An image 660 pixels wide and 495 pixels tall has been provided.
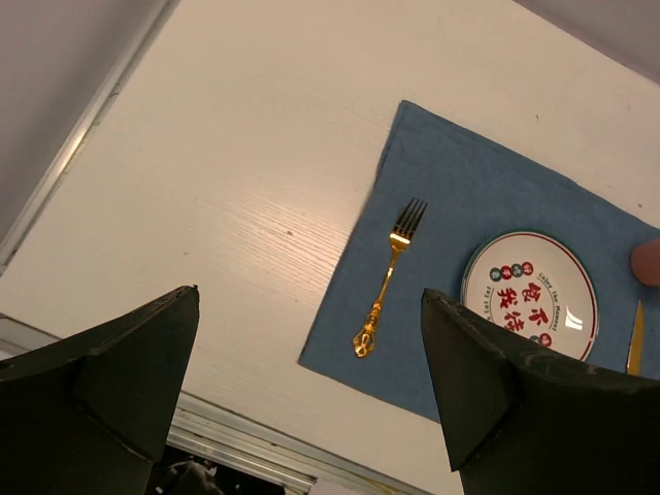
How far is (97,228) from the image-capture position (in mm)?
441

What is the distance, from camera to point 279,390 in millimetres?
448

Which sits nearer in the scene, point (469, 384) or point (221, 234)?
point (469, 384)

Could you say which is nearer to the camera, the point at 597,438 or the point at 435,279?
the point at 597,438

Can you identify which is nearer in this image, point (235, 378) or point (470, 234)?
point (235, 378)

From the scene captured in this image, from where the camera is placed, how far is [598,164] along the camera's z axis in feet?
1.949

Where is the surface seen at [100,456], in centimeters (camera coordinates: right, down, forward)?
(-4.8, 4.4, 8.6)

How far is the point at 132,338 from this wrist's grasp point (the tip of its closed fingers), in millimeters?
65

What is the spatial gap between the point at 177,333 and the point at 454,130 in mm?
514

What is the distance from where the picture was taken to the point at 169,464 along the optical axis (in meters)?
0.402

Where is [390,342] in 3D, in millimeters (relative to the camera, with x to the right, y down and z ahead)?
(81, 108, 480)

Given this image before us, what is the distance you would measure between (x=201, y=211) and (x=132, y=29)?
24.8cm

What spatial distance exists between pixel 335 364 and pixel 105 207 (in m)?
0.312

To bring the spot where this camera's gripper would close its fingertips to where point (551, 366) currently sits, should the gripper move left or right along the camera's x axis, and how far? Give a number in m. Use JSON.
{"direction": "right", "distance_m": 0.049}

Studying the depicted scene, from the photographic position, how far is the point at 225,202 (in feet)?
1.553

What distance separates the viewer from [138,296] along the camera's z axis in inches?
17.23

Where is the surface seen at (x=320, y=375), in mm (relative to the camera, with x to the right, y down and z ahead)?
(-2, 141, 460)

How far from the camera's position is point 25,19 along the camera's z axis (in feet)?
1.245

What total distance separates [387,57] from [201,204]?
32.4 centimetres

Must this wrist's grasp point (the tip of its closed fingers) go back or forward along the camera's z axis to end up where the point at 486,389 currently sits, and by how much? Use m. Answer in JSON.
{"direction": "back", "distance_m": 0.060}

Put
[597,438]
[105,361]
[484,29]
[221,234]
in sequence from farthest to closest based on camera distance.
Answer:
[484,29] > [221,234] > [105,361] > [597,438]

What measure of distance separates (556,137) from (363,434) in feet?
1.622

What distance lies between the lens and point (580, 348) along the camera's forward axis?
520 millimetres

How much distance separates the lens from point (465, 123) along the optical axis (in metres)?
0.559

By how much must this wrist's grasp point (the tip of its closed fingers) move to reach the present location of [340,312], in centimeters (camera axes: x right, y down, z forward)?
(2.7, 5.5, 32.6)

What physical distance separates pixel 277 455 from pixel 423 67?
1.735ft

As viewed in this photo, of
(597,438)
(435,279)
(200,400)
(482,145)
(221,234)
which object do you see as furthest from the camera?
(482,145)
